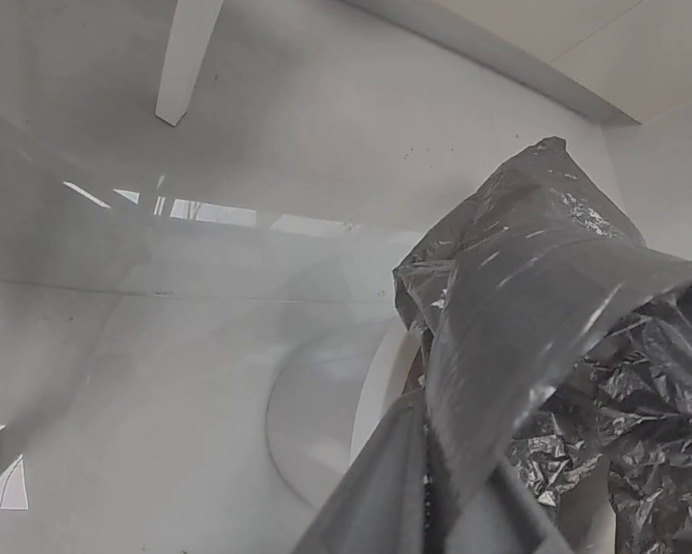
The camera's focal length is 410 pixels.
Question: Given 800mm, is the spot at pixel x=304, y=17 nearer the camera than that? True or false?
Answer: true

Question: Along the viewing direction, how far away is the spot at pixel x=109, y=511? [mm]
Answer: 318mm

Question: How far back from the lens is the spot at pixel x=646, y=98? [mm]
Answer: 695mm

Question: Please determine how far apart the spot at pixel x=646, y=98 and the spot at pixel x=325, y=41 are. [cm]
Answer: 71.6cm

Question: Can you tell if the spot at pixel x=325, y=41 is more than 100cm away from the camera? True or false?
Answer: false

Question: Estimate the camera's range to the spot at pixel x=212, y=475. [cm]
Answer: 36.9cm

